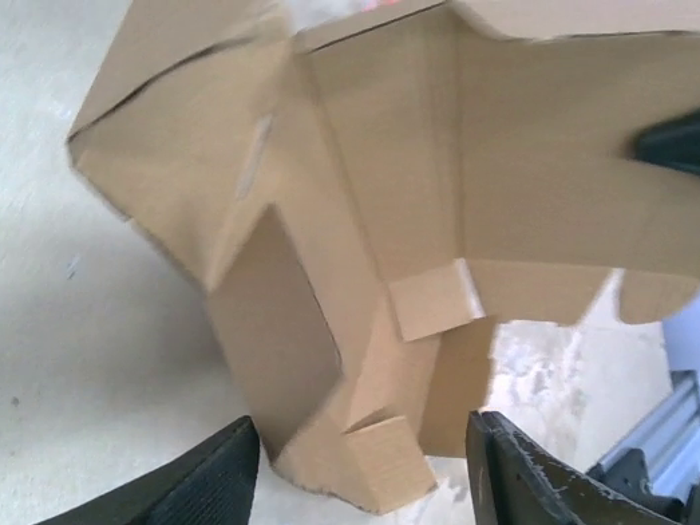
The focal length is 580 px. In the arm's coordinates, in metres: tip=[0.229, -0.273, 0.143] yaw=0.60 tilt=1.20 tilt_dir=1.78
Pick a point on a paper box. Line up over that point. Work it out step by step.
Paper box: pixel (371, 168)
Where the gripper would land: (158, 426)
Offset right in the picture: about 0.048 m
Offset up in the picture: about 0.108 m
Picture right, in the arm's axes = (cos(yaw), sin(yaw)) = (cos(0.60), sin(0.60)) = (0.825, 0.565)
Picture up, in the arm's axes = (-sin(yaw), cos(yaw)) = (-0.565, 0.825)
Move = offset right * picture right + offset up * picture up = 0.048 * (0.825, 0.565) + 0.108 * (-0.565, 0.825) = (-0.021, 0.116) m
Target = tip + move = (0.229, -0.273) + (-0.021, 0.116) = (0.208, -0.157) m
Length of the move = sqrt((-0.021)^2 + 0.116^2) = 0.118 m
Lined up before the move (within 0.02 m)? 0.118 >= 0.02, so no
